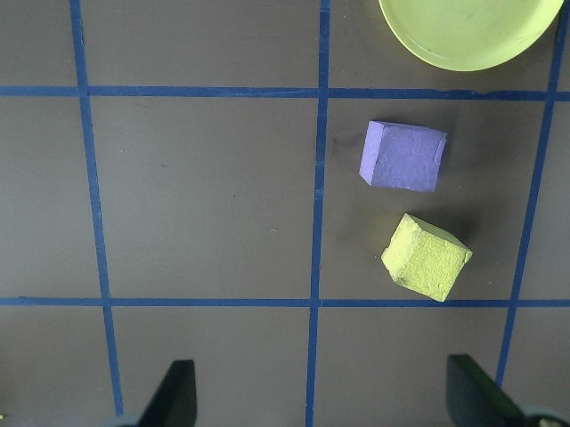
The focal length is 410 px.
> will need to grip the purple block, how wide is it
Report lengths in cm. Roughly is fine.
8 cm
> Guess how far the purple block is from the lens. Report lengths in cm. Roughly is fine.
38 cm
